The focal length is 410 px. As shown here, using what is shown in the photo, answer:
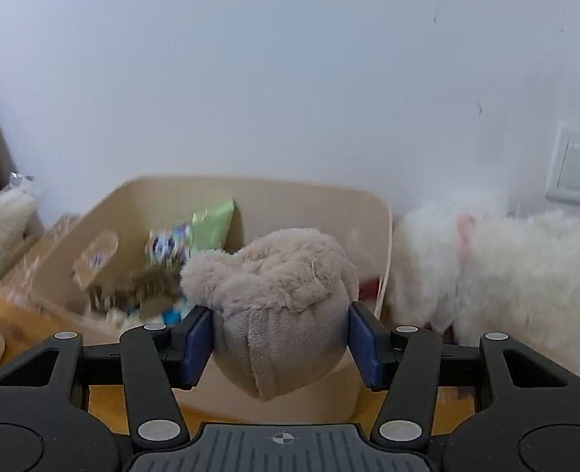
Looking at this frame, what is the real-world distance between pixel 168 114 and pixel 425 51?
295 millimetres

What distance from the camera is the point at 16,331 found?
0.418m

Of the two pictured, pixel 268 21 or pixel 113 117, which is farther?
pixel 113 117

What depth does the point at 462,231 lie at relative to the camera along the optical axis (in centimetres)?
34.7

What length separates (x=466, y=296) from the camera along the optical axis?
334 mm

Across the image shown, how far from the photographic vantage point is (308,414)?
27.6 centimetres

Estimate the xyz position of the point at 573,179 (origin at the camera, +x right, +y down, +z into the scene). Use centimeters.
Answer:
(30.4, -5.6, 35.7)

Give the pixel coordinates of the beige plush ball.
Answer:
(280, 287)

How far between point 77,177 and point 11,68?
20.4 cm

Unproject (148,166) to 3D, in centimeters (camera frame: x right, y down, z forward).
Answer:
(-18.5, -8.9, 50.5)

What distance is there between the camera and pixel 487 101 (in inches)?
13.53

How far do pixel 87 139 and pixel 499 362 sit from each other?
0.563 meters

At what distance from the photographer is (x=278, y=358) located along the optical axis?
11.8 centimetres

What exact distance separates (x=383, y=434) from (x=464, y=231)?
323 millimetres

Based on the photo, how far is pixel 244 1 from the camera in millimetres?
347

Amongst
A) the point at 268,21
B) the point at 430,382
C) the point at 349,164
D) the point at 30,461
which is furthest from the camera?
the point at 349,164

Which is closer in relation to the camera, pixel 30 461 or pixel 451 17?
pixel 30 461

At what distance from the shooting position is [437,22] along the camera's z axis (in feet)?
1.029
